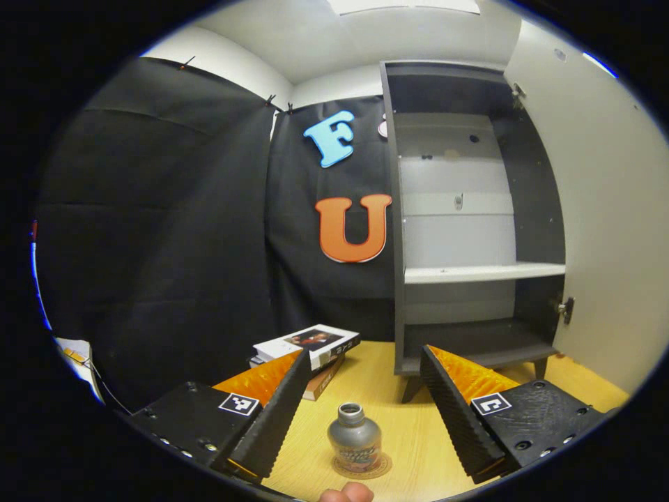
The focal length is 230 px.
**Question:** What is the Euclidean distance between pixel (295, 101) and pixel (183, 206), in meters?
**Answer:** My estimate is 1.347 meters.

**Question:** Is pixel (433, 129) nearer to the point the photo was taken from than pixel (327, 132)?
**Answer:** Yes.

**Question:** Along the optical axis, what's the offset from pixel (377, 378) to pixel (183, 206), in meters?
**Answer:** Pixel (183, 206) is 0.185 meters farther back.

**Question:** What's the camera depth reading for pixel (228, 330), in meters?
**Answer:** Maybe 0.766 meters.

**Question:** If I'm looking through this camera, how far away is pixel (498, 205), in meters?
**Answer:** It's 0.494 meters away.

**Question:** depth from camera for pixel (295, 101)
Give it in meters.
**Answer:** I'd estimate 1.368 meters.

